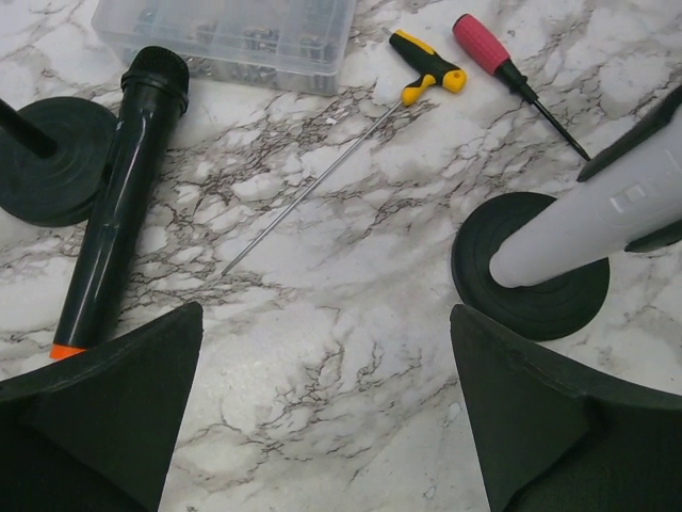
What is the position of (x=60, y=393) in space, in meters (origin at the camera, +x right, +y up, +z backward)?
(-0.052, -0.024, -0.075)

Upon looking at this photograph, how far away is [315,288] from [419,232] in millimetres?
90

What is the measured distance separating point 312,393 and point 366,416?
40 mm

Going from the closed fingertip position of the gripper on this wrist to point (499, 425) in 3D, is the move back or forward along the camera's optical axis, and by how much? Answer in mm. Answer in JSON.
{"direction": "back", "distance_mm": 45}

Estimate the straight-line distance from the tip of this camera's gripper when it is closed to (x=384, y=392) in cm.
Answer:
16.1

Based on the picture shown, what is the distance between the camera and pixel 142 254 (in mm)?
319

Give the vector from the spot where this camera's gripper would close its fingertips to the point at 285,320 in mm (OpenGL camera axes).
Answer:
(-36, -24, -155)

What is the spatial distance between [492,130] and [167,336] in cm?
31.3

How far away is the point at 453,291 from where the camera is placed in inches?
12.13

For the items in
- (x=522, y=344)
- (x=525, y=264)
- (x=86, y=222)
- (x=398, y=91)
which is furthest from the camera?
(x=398, y=91)

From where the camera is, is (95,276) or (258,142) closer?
(95,276)

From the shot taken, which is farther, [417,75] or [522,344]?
[417,75]

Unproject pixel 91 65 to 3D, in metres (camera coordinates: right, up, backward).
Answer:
(-0.226, 0.174, -0.368)

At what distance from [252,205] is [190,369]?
0.21 m

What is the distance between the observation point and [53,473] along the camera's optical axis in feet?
0.24

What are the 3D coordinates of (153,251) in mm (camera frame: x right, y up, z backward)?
(-146, 8, -319)

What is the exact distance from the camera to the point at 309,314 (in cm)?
30.5

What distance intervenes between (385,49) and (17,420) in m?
0.38

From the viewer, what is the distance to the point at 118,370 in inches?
3.69

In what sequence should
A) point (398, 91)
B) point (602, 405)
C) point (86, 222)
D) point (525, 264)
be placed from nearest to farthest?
point (602, 405)
point (525, 264)
point (86, 222)
point (398, 91)

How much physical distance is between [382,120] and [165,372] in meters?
0.28

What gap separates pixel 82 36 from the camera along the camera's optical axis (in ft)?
1.24

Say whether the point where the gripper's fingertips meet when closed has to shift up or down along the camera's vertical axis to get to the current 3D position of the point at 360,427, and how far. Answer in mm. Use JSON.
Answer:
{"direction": "down", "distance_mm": 94}

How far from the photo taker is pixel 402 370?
0.962ft

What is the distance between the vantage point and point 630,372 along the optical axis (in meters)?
0.29

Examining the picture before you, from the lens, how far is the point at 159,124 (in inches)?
12.40

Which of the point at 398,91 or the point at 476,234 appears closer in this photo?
the point at 476,234
